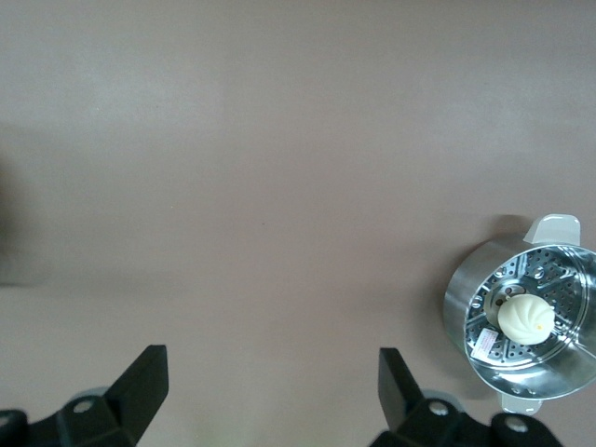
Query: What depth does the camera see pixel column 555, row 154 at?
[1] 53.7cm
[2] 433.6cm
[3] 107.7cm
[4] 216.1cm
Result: 1
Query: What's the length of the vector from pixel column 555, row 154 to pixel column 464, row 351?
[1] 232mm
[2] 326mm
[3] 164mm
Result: 2
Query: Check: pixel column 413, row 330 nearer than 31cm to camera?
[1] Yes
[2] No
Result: 2
